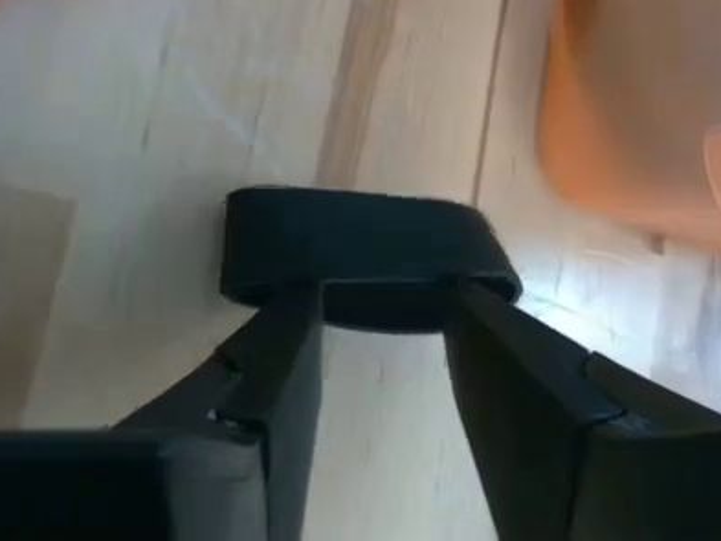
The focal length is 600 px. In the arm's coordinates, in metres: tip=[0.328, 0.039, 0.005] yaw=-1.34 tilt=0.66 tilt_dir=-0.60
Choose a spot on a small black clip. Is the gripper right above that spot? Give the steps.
Small black clip: pixel (362, 255)
Spot straight below the gripper: (397, 308)
Gap right in the image ≈ -0.008 m
Gap up in the image ≈ 0.009 m
Image right, in the arm's axes = (cos(yaw), sin(yaw)) = (cos(-1.34), sin(-1.34)) = (0.229, -0.973)
Image up, in the arm's axes = (-sin(yaw), cos(yaw)) = (0.973, 0.229)
Move = gap right × image right + gap up × image up = -0.008 × (0.229, -0.973) + 0.009 × (0.973, 0.229) = (0.007, 0.010) m
New position = tip + move = (0.328, 0.039) + (0.007, 0.010) = (0.335, 0.049) m
Length of the move = √(0.007² + 0.010²) = 0.012 m
Lined up (within 0.02 m)? 0.012 < 0.02, so yes
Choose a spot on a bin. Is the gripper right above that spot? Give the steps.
Bin: pixel (710, 65)
Spot straight below the gripper: (397, 308)
Gap right in the image ≈ 0.061 m
Gap up in the image ≈ 0.048 m
Image right, in the arm's axes = (cos(yaw), sin(yaw)) = (cos(-1.34), sin(-1.34)) = (0.229, -0.973)
Image up, in the arm's axes = (-sin(yaw), cos(yaw)) = (0.973, 0.229)
Move = gap right × image right + gap up × image up = 0.061 × (0.229, -0.973) + 0.048 × (0.973, 0.229) = (0.061, -0.048) m
New position = tip + move = (0.328, 0.039) + (0.061, -0.048) = (0.389, -0.009) m
Length of the move = √(0.061² + (-0.048)²) = 0.078 m
Lined up (within 0.02 m)? 0.078 ≥ 0.02, so no
